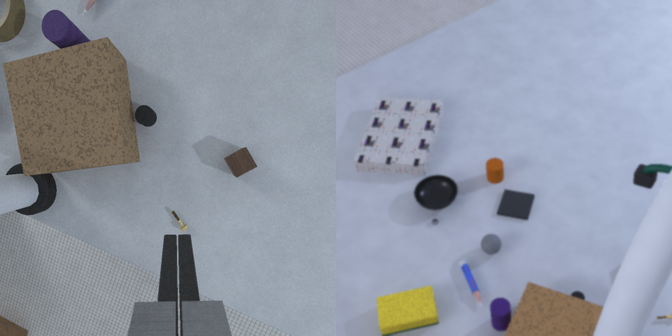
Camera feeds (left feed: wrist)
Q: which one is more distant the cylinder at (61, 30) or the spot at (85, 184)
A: Farther: the spot at (85, 184)
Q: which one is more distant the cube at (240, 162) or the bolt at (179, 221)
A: Farther: the bolt
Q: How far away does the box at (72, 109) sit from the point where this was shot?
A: Estimated at 25.8 cm.
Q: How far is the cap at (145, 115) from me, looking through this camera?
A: That's 27.6 cm.
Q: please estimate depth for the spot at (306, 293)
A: I'd say 26.4 cm.
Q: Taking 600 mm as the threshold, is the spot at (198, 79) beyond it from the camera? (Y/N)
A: N
